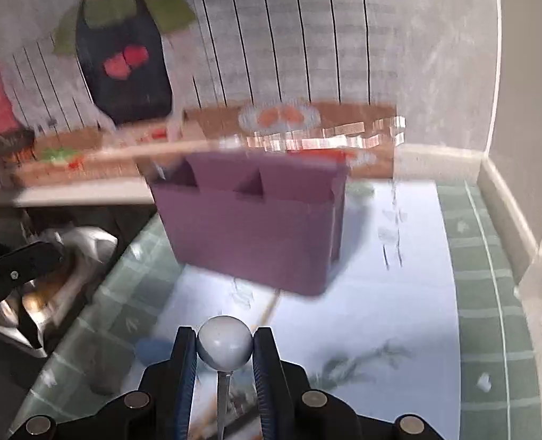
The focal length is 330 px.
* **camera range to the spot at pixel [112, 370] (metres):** 0.259
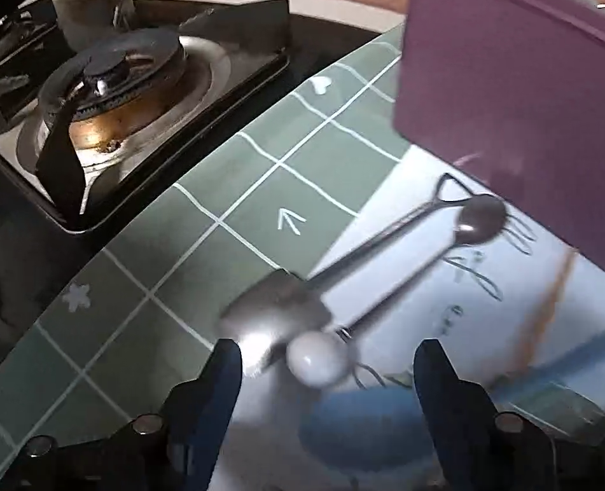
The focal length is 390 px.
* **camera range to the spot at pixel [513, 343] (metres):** 0.151
